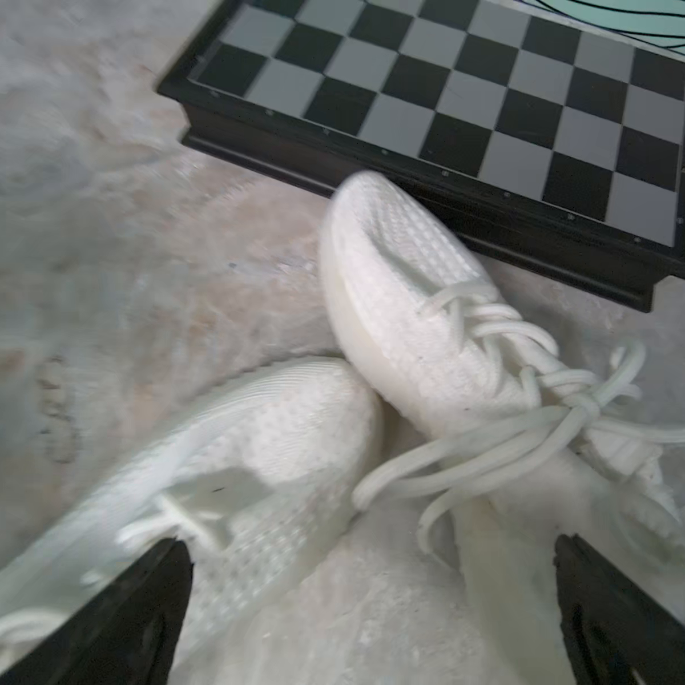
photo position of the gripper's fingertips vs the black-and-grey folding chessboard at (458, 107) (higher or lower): lower
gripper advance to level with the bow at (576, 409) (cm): 5.6
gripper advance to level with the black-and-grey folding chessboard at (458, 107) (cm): 20.5
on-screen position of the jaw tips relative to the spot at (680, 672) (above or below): above
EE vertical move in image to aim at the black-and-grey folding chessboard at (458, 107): up
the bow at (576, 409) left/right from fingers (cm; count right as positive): +7.9
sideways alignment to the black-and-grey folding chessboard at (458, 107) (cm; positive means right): +5.5
